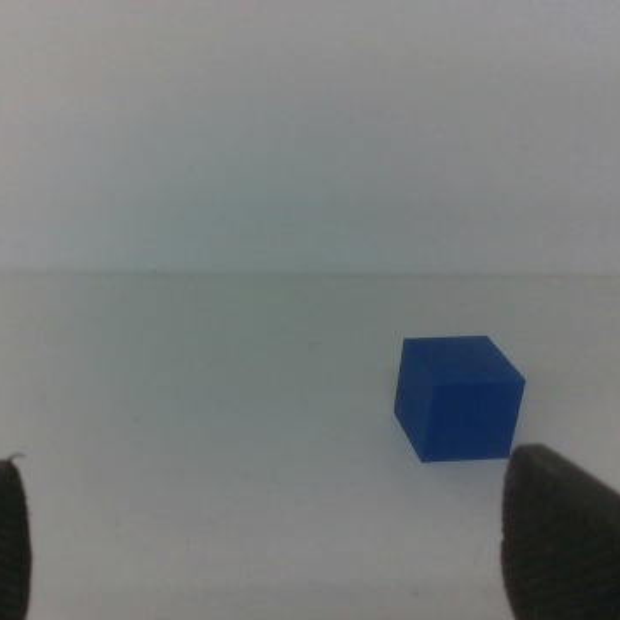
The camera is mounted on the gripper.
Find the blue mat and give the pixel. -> No blue mat visible
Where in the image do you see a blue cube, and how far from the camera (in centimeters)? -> 458,400, 41.3 centimetres
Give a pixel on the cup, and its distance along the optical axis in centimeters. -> Not found
